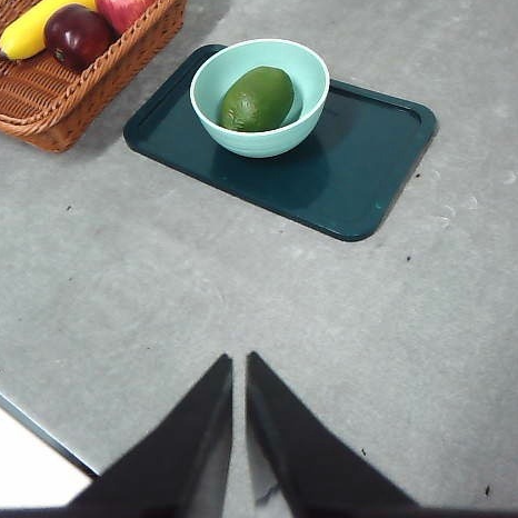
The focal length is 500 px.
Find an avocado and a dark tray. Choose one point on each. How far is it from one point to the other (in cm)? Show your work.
Avocado: pixel (256, 99), depth ≈ 42.3 cm
Dark tray: pixel (361, 162), depth ≈ 44.4 cm
Difference in the image plane ≈ 10.7 cm
Depth difference = 44.4 - 42.3 = 2.1 cm
Straight-line distance = sqrt(difference in the image plane^2 + depth difference^2) = sqrt(10.7^2 + 2.1^2) = 10.9 cm
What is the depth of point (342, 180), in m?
0.436
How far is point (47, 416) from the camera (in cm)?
36.0
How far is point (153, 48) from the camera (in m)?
0.549
